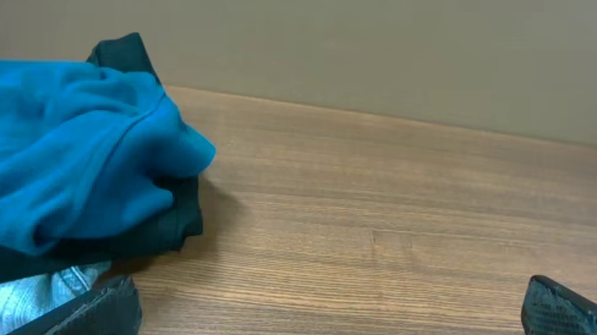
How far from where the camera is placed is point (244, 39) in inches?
22.66

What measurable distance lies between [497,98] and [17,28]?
71.8cm

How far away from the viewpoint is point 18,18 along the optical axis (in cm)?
58.8

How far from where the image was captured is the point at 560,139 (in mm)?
627

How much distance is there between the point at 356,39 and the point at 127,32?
1.077 ft

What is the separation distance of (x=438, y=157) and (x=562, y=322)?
0.47 meters

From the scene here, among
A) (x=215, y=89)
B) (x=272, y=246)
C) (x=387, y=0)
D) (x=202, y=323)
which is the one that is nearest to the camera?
(x=202, y=323)

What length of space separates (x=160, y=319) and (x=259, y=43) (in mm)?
412

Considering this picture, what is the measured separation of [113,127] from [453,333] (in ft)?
0.94

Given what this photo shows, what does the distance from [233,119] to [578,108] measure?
0.54 m

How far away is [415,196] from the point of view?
0.44 meters

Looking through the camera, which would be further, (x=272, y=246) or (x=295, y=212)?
(x=295, y=212)

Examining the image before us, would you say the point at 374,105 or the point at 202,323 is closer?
the point at 202,323

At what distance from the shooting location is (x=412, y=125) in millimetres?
599

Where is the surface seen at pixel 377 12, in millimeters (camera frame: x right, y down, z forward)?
(110, -216, 539)

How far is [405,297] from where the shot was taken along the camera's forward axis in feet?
1.04

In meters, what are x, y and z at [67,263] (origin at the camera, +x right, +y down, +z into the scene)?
(-0.138, 0.058, 0.254)

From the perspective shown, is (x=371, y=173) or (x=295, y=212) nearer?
(x=295, y=212)

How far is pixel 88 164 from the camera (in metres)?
0.25

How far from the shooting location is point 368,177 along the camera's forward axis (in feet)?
1.51

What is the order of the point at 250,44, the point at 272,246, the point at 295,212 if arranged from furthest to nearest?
the point at 250,44, the point at 295,212, the point at 272,246

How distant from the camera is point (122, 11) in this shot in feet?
1.87

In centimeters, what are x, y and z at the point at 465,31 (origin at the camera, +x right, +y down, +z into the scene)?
(23.9, -19.5, 54.2)
